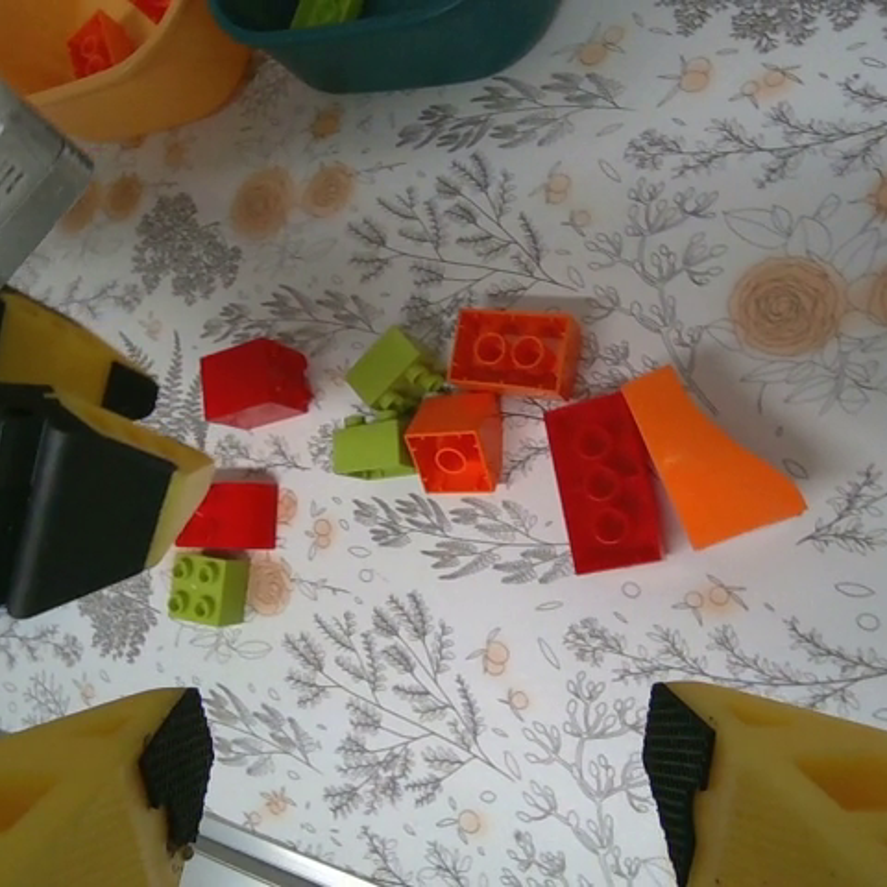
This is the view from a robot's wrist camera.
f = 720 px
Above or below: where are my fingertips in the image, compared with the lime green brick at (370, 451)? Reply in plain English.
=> In the image, the fingertips are below the lime green brick at (370, 451).
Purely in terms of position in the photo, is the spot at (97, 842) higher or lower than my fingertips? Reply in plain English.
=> The spot at (97, 842) is lower in the photo.
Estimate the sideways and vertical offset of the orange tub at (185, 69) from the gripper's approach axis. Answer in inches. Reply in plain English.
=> The in-plane displacement from the gripper axis to the orange tub at (185, 69) amounts to 4.6 inches to the left and 3.5 inches up.
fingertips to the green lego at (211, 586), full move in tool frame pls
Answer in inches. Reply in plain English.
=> The hand-frame displacement from the fingertips to the green lego at (211, 586) is 3.8 inches to the left, 5.3 inches down and 8.3 inches forward.
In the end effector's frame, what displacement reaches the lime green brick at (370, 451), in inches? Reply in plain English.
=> Move the gripper 0.8 inches to the left, 2.3 inches down and 7.9 inches forward.
